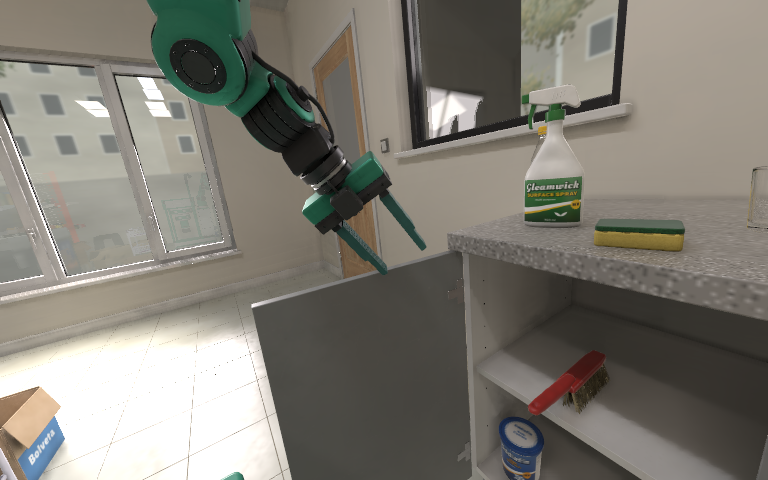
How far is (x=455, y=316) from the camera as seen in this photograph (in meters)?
0.658

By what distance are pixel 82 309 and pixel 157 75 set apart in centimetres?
206.1

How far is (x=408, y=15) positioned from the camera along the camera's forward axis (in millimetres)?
1486

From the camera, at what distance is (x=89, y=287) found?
2277mm

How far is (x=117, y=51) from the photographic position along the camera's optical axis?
2.178m

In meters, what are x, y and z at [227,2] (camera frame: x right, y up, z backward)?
(-0.133, 0.201, -0.234)

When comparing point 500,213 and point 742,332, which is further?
point 500,213

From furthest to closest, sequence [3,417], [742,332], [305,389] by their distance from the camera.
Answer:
[3,417] > [742,332] > [305,389]

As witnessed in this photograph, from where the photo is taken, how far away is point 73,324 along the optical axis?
88.82 inches

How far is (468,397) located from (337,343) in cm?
43.0

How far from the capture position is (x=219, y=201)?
2.737 meters

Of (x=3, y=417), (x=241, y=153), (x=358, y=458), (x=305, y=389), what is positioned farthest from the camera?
(x=241, y=153)

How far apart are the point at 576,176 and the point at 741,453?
53.2 cm

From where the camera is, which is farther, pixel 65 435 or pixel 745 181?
pixel 65 435

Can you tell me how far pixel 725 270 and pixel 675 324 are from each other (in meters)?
0.650

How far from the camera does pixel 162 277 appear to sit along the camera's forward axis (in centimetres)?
252.6

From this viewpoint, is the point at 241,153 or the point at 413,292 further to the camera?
the point at 241,153

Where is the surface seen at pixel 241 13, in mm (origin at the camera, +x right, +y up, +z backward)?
(-130, 207, -252)

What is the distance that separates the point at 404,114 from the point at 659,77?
113.4cm

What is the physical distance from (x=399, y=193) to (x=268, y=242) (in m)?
1.852

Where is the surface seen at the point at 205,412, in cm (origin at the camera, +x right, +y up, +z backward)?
(-85.7, -82.8, -132.4)

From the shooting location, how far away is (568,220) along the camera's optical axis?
0.542 metres

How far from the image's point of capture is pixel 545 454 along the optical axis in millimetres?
809
